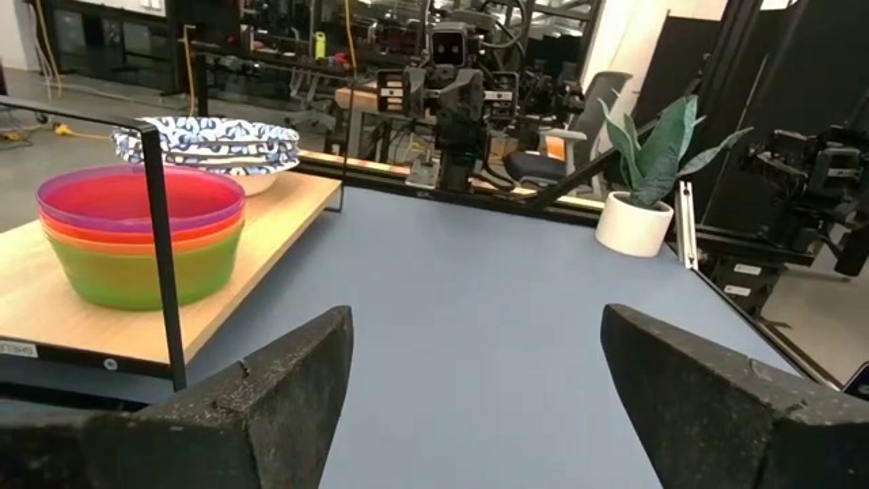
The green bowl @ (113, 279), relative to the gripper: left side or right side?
Left
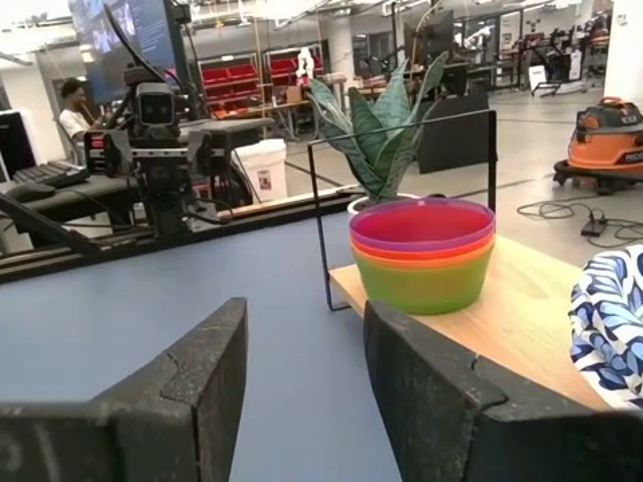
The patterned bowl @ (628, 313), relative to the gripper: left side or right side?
Right
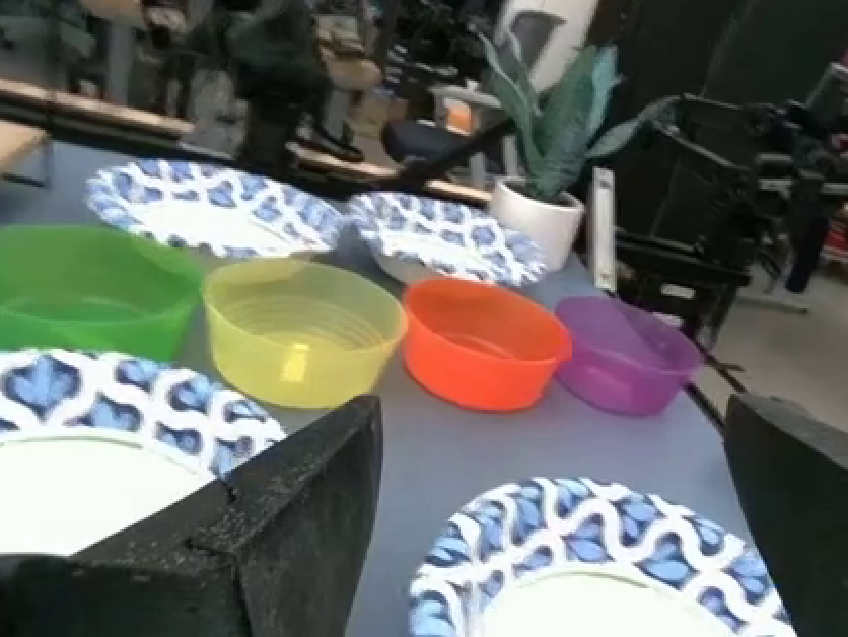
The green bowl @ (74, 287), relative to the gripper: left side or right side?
Left
